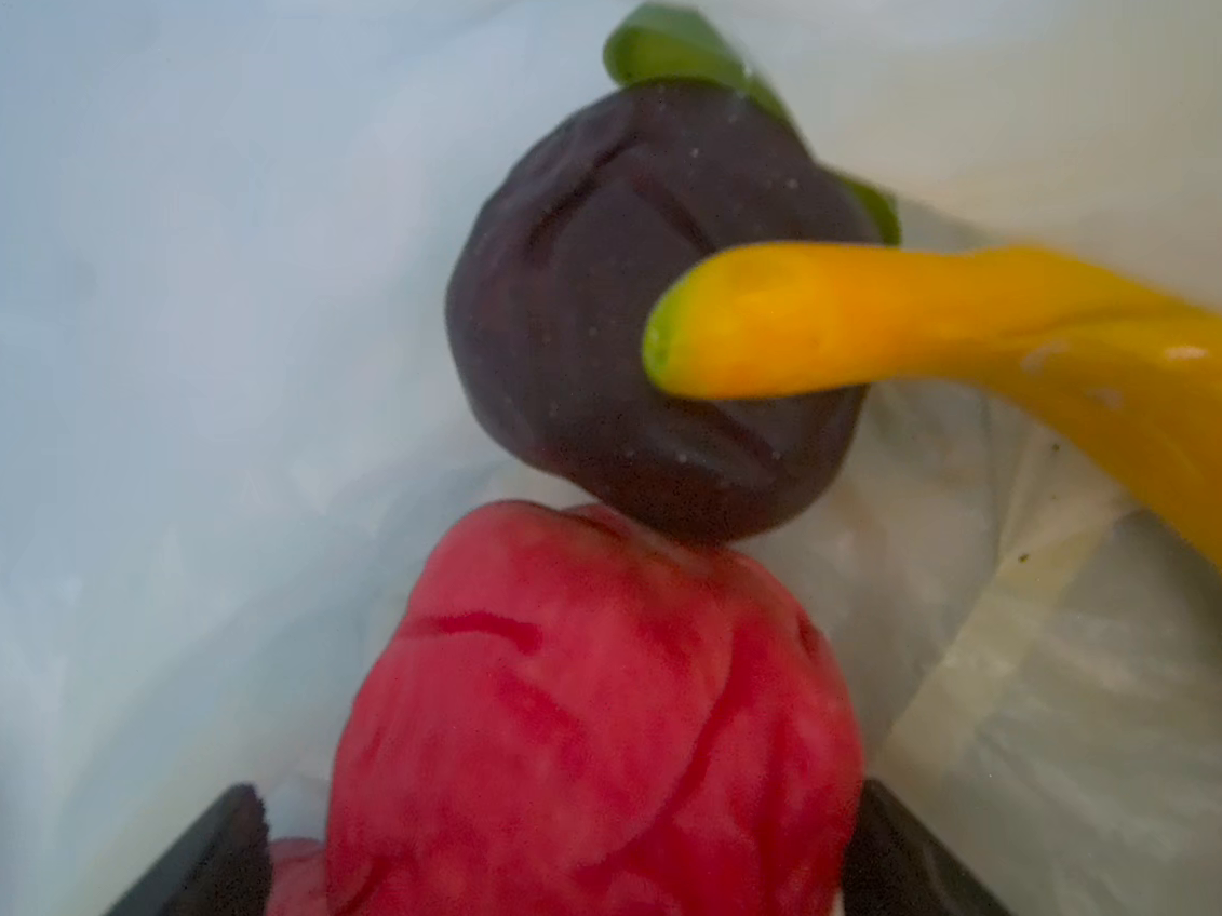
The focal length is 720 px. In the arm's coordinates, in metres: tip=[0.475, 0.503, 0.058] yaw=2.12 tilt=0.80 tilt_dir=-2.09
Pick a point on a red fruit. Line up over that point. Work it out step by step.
Red fruit: pixel (602, 769)
Spot straight below the gripper: (535, 824)
Gap right in the image: about 0.017 m
Gap up in the image: about 0.012 m
Image right, in the arm's axes = (cos(yaw), sin(yaw)) = (cos(2.12), sin(2.12)) = (-0.522, 0.853)
Image up, in the arm's axes = (-sin(yaw), cos(yaw)) = (-0.853, -0.522)
Move = gap right * image right + gap up * image up = 0.017 * (-0.522, 0.853) + 0.012 * (-0.853, -0.522) = (-0.019, 0.008) m
New position = tip + move = (0.475, 0.503) + (-0.019, 0.008) = (0.456, 0.511) m
Length of the move = sqrt((-0.019)^2 + 0.008^2) = 0.021 m
Lined up before the move (within 0.02 m)? 0.021 >= 0.02, so no
